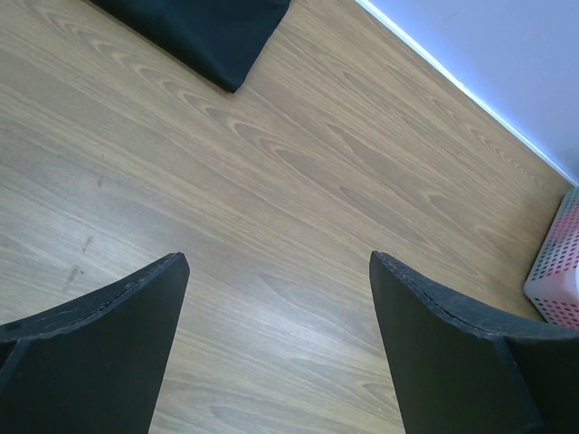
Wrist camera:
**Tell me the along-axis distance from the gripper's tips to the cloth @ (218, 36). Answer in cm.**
32.4

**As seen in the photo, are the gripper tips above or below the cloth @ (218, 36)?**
below

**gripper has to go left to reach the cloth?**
yes

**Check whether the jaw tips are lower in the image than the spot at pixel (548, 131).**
yes

